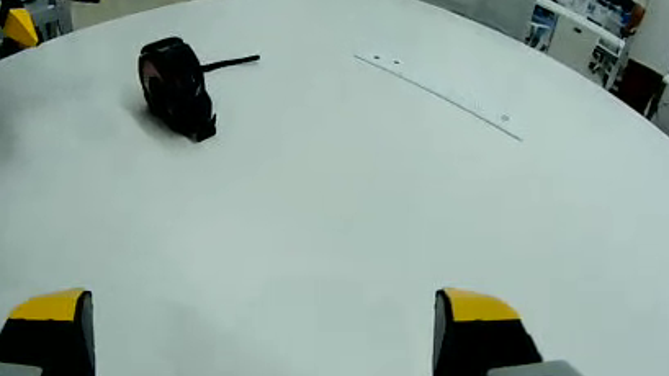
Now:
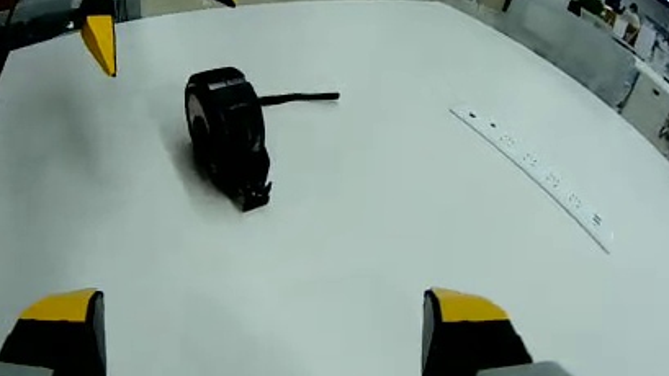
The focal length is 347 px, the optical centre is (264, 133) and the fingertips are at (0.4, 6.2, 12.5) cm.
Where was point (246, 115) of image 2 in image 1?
[189, 67]
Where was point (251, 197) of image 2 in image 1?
[201, 130]
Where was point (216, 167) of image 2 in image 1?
[172, 111]
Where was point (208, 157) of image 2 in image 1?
[164, 105]
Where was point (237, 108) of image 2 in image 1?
[183, 63]
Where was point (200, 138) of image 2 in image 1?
[155, 92]
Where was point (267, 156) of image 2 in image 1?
[208, 97]
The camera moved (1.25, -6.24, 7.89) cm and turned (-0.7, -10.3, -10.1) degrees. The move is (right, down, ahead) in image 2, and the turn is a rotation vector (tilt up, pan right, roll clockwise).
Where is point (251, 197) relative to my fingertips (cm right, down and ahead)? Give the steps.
In image 1: (201, 130)
Lens distortion: small
Without the rotation = (201, 130) rotated by (0.7, 10.3, 10.1) degrees = (266, 120)
Parallax in y = 120 - 197 = -77 px
Pixels from centre = 120 - 133 = -13 px
Depth = (focal length * move down - pixels from centre * move ahead) / parallax = (347 * (-6.24) - (-13) * 7.89) / (-77) = (-2165.28 - (-102.57)) / (-77) = -2062.71 / (-77) = 26.8 cm
Right of the camera = (x - centre x) * depth / focal length = (251 - 264) * 26.8 / 347 = -1.0 cm
Down from the camera = (y - centre y) * depth / focal length = (197 - 133) * 26.8 / 347 = 4.9 cm
Offset = (right, down, depth) - fingertips = (-1.0, 4.9, 26.8) - (0.4, 6.2, 12.5) = (-1.4, -1.3, 14.3) cm
Between the fingers? no
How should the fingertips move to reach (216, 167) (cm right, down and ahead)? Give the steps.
In image 1: (172, 111)
Lens distortion: small
Without the rotation = (172, 111) rotated by (0.7, 10.3, 10.1) degrees = (241, 97)
Parallax in y = 97 - 167 = -70 px
Pixels from centre = 97 - 133 = -36 px
Depth = (focal length * move down - pixels from centre * move ahead) / parallax = (347 * (-6.24) - (-36) * 7.89) / (-70) = (-2165.28 - (-284.04)) / (-70) = -1881.24 / (-70) = 26.9 cm
Right of the camera = (x - centre x) * depth / focal length = (216 - 264) * 26.9 / 347 = -3.7 cm
Down from the camera = (y - centre y) * depth / focal length = (167 - 133) * 26.9 / 347 = 2.6 cm
Offset = (right, down, depth) - fingertips = (-3.7, 2.6, 26.9) - (0.4, 6.2, 12.5) = (-4.1, -3.6, 14.4) cm
Between the fingers? no
